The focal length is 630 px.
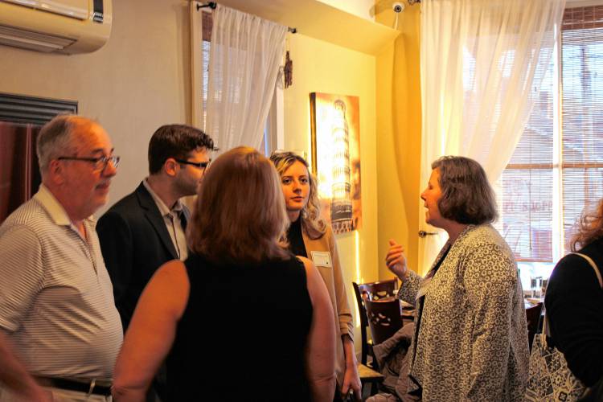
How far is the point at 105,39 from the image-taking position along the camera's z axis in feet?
10.3

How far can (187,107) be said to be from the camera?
402 cm

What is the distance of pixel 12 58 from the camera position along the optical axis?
302 centimetres

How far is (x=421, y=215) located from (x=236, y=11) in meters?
2.58

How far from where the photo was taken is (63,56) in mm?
3271

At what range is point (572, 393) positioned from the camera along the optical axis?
181cm

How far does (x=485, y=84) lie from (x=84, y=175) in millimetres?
4334

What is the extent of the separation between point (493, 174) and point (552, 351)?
12.4 ft

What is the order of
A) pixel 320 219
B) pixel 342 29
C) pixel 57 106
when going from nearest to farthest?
pixel 320 219 → pixel 57 106 → pixel 342 29

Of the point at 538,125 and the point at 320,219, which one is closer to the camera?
the point at 320,219

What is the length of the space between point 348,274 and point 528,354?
328cm

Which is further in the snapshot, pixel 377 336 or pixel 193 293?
pixel 377 336

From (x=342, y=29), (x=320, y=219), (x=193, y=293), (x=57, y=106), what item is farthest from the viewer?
(x=342, y=29)

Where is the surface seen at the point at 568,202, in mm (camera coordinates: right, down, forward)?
(2328, 11, 5477)

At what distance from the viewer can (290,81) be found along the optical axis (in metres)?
4.92

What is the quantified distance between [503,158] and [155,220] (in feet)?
12.6

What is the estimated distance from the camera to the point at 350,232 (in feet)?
18.8

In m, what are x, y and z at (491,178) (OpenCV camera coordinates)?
(1.67, -0.20, 5.51)

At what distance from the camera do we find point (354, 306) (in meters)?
5.73

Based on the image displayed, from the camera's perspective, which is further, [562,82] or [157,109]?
[562,82]

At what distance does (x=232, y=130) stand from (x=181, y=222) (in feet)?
5.51

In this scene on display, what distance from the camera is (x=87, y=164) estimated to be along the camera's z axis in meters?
2.02

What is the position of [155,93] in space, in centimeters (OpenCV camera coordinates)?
(-89, -65, 381)
